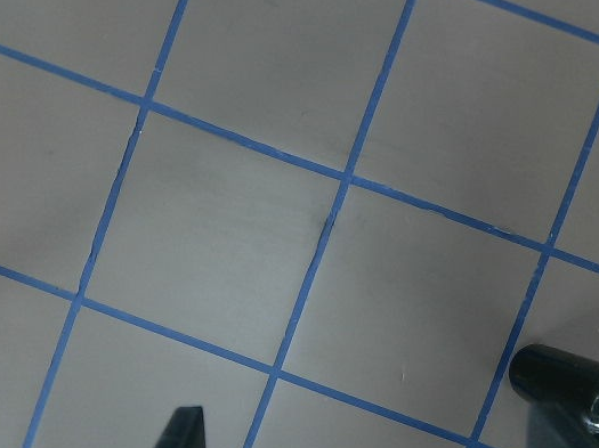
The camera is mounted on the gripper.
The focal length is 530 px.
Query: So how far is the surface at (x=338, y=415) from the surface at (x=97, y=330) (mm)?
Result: 293 millimeters.
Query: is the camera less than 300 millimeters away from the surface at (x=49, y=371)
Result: No.
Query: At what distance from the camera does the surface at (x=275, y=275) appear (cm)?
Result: 60.3 centimeters.
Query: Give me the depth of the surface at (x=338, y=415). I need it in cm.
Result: 60.4 centimeters.
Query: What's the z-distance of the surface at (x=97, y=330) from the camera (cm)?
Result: 61.7 centimeters.
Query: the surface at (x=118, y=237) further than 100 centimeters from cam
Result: No.
